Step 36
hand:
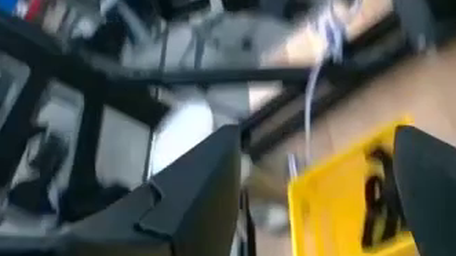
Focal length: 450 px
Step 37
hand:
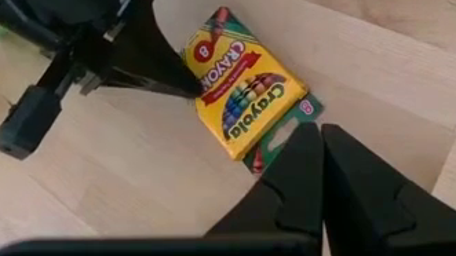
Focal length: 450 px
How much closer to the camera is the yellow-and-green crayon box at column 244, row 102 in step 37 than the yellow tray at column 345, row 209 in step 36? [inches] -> 6.1
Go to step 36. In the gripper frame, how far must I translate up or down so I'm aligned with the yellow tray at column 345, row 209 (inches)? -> 9.6 down
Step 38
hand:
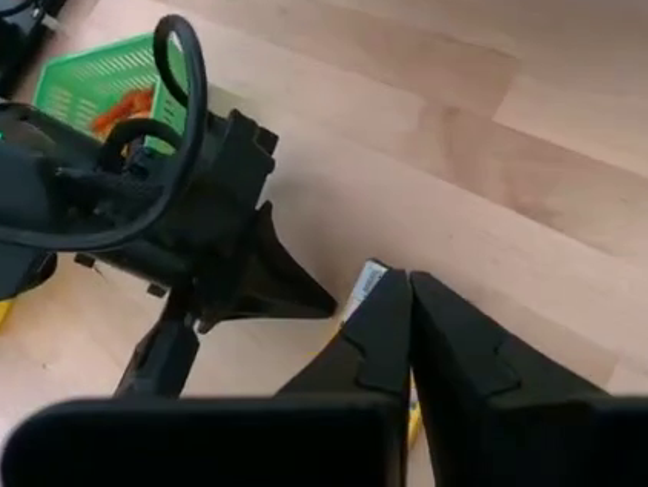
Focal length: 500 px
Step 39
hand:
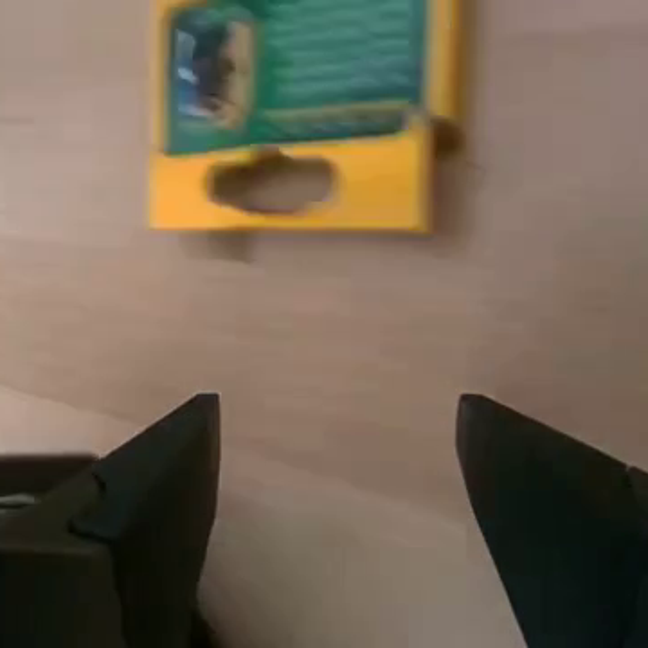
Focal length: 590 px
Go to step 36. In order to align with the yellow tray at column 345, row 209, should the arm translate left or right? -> right
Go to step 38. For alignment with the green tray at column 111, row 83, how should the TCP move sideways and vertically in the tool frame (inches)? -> 9.7 to the left, then 0.0 up
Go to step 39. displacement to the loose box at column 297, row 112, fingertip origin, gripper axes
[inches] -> 0.4 to the left, then 2.1 up, then 1.2 forward
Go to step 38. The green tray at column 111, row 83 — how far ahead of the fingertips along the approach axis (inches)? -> 14.7
